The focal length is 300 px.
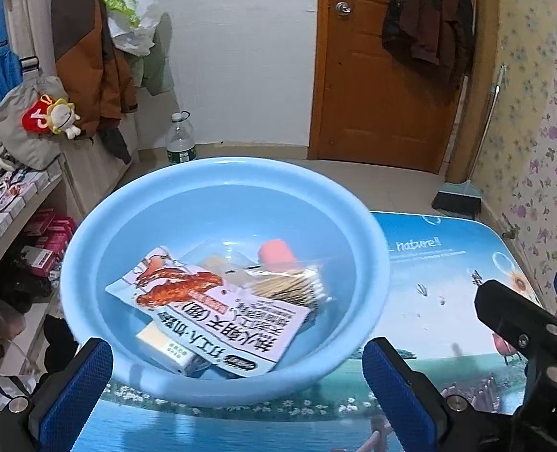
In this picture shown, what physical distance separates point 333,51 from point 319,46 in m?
0.08

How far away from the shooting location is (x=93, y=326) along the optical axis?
0.15 meters

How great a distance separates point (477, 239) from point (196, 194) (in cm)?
42.0

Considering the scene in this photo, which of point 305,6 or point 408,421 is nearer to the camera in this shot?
point 408,421

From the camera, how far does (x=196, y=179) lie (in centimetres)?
30.7

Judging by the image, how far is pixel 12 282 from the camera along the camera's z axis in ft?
2.16

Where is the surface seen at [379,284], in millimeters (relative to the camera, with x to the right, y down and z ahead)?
(68, 37, 187)

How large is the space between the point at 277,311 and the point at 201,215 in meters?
0.16

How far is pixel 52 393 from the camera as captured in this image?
5.6cm

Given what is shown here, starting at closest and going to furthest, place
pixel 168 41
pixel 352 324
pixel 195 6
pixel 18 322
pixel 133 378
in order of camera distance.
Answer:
pixel 133 378
pixel 352 324
pixel 18 322
pixel 195 6
pixel 168 41

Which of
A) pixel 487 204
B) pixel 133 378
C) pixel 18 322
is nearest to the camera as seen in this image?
pixel 133 378

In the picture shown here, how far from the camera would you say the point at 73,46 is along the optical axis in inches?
25.05

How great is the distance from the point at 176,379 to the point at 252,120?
1.58m

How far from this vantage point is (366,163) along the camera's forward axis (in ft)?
5.69

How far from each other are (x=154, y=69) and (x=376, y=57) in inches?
42.78

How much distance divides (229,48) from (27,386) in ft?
5.17

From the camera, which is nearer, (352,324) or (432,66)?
(352,324)

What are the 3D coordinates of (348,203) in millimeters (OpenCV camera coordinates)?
(64, -21, 265)

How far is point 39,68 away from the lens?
609mm

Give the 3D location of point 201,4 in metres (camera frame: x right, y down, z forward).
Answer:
(-0.322, -1.090, 1.122)

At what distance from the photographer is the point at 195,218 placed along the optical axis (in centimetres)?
31.2

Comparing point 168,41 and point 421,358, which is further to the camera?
point 168,41

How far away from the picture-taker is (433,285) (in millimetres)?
319
